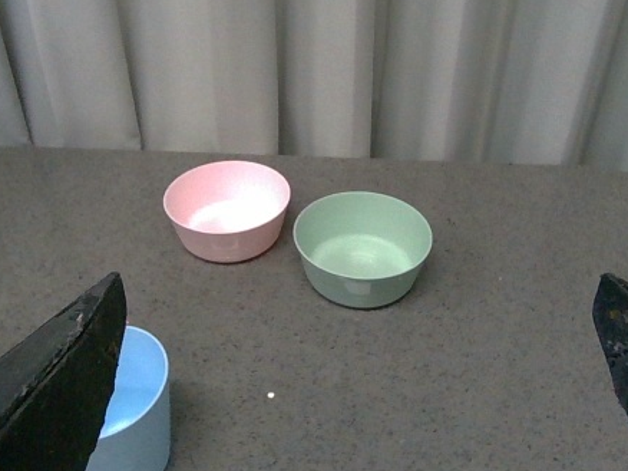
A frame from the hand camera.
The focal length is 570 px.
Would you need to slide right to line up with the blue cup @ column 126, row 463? no
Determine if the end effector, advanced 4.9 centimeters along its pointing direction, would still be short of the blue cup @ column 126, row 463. yes
